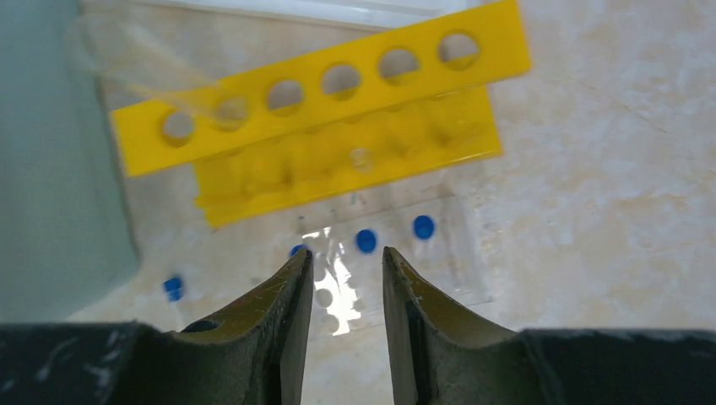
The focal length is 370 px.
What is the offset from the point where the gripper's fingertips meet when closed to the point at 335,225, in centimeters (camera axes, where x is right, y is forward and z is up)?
(-1.4, 14.0, 0.4)

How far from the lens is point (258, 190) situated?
0.279 metres

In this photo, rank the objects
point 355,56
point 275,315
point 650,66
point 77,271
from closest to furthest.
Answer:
point 275,315 → point 355,56 → point 77,271 → point 650,66

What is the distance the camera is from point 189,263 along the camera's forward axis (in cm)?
29.9

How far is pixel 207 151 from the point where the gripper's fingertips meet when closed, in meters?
0.108

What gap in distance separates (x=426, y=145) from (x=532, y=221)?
3.95 inches

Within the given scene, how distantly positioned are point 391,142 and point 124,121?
0.556 feet

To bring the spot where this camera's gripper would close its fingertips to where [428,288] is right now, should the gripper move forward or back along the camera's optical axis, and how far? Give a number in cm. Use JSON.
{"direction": "back", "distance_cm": 4.9}

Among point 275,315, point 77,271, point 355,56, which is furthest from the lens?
point 77,271

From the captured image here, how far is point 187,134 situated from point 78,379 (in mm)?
200

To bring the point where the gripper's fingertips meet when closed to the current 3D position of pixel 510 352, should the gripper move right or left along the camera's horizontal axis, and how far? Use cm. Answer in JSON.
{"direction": "right", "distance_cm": 2.0}

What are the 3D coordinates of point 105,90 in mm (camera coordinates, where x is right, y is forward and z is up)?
(-209, 298, 94)

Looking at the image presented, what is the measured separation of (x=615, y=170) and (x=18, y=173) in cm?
38.9

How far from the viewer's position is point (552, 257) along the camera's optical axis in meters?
0.277

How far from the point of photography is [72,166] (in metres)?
0.245

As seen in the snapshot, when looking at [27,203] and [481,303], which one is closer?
[27,203]

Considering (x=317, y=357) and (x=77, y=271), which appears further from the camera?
(x=317, y=357)

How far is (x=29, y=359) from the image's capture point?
33 millimetres

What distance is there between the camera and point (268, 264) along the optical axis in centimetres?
29.4

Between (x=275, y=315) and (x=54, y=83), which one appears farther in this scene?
(x=54, y=83)

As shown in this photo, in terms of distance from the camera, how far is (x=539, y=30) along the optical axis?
0.891 feet

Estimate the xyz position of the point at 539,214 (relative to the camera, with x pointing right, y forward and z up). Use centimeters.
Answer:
(13.8, 27.7, -0.8)

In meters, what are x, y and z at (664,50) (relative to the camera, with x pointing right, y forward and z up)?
(0.226, 0.266, 0.114)

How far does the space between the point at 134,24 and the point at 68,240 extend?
182 millimetres

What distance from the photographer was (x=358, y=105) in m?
0.194

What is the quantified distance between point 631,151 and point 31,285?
1.306ft

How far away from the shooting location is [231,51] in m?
0.290
